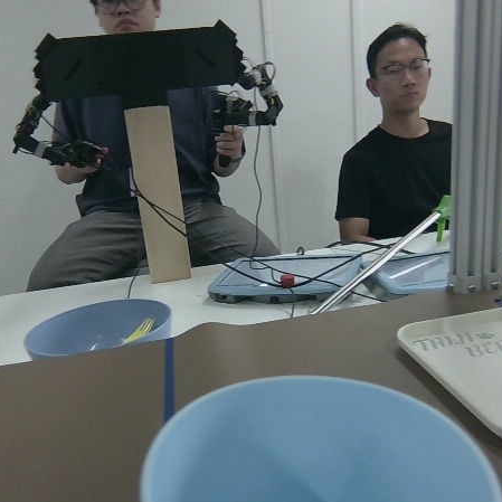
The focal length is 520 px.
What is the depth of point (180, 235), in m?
1.191
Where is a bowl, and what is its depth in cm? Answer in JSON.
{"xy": [94, 327], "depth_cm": 78.2}
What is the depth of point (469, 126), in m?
0.607
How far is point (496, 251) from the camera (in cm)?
65.2
